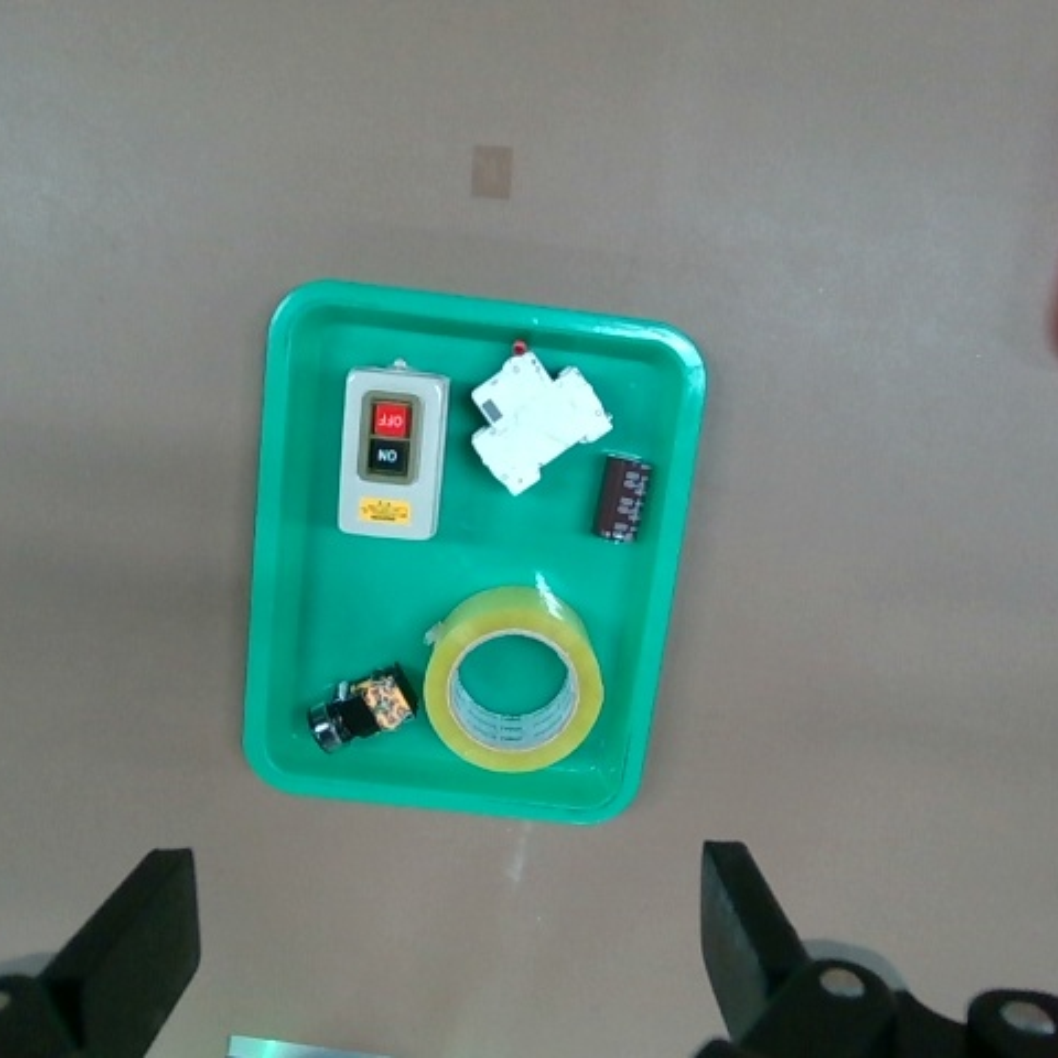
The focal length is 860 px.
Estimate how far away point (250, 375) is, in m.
0.539
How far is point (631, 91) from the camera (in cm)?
50.5
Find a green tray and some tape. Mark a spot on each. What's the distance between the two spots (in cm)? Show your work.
Green tray: at (347, 605), depth ≈ 57.0 cm
Tape: at (483, 737), depth ≈ 54.7 cm
Gap across the image ≈ 12.4 cm
Depth gap = 57.0 - 54.7 = 2.3 cm
Total distance = sqrt(gap across the image^2 + depth gap^2) = sqrt(12.4^2 + 2.3^2) = 12.6 cm
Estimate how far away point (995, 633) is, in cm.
58.0
